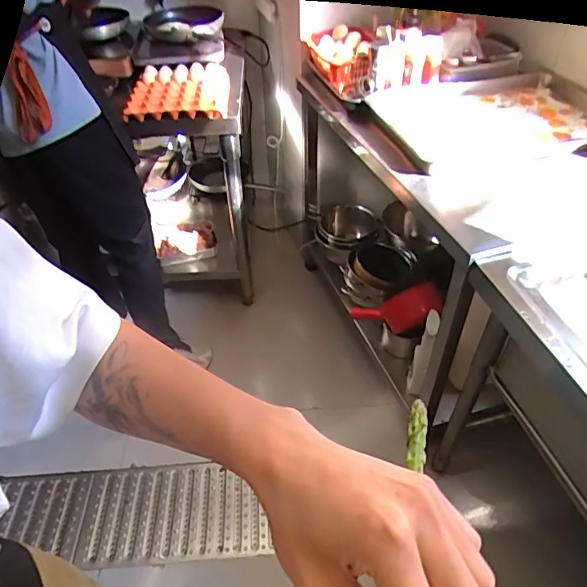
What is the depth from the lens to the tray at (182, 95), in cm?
136.5
